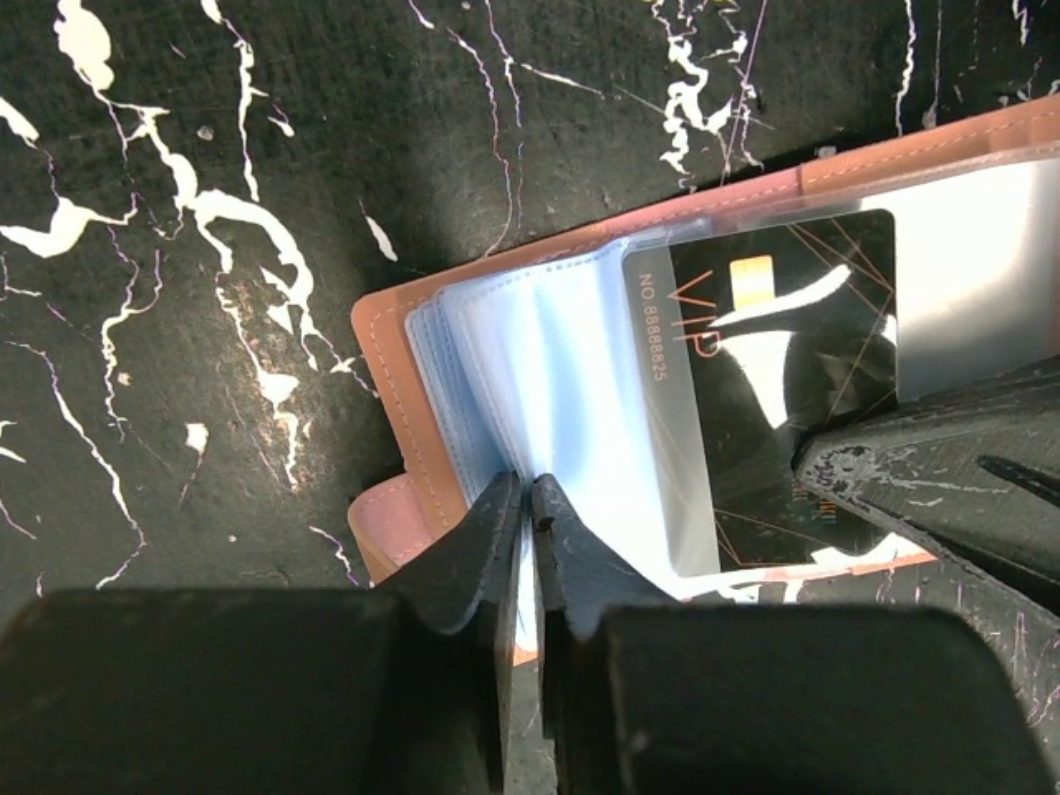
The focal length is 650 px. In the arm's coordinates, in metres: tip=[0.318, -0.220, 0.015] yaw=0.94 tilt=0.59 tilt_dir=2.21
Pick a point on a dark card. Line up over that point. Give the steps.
Dark card: pixel (764, 327)
Spot straight below the gripper: (517, 471)
Offset right in the image ≈ 0.050 m
Offset up in the image ≈ 0.038 m
Image right, in the arm's axes = (cos(yaw), sin(yaw)) = (cos(0.94), sin(0.94)) = (0.590, 0.808)
Image up, in the arm's axes = (-sin(yaw), cos(yaw)) = (-0.808, 0.590)
Move = offset right · image right + offset up · image up = 0.050 · (0.590, 0.808) + 0.038 · (-0.808, 0.590) = (-0.001, 0.063) m
New position = tip + move = (0.318, -0.220) + (-0.001, 0.063) = (0.317, -0.157) m
Distance to move = √((-0.001)² + 0.063²) = 0.063 m
Lined up before moving (within 0.02 m)? 0.063 ≥ 0.02, so no
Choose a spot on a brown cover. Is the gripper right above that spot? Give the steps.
Brown cover: pixel (406, 512)
Spot straight below the gripper: (517, 471)
Offset right in the image ≈ -0.027 m
Offset up in the image ≈ -0.009 m
Image right, in the arm's axes = (cos(yaw), sin(yaw)) = (cos(0.94), sin(0.94)) = (0.590, 0.808)
Image up, in the arm's axes = (-sin(yaw), cos(yaw)) = (-0.808, 0.590)
Move = offset right · image right + offset up · image up = -0.027 · (0.590, 0.808) + (-0.009) · (-0.808, 0.590) = (-0.009, -0.027) m
New position = tip + move = (0.318, -0.220) + (-0.009, -0.027) = (0.309, -0.247) m
Distance to move = √((-0.009)² + (-0.027)²) = 0.028 m
Lined up (within 0.02 m)? 0.028 ≥ 0.02, so no
